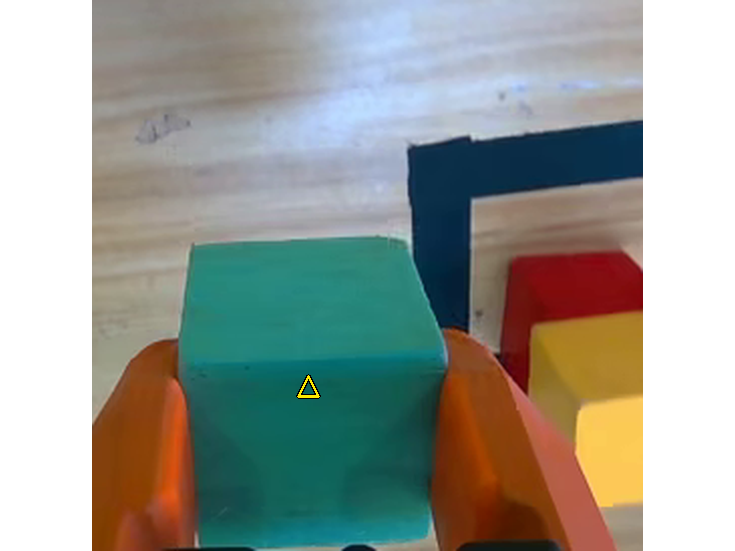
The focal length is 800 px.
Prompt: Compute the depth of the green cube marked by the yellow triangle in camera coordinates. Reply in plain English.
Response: Approximately 122 mm.

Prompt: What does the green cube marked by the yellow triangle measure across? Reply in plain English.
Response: 39 mm

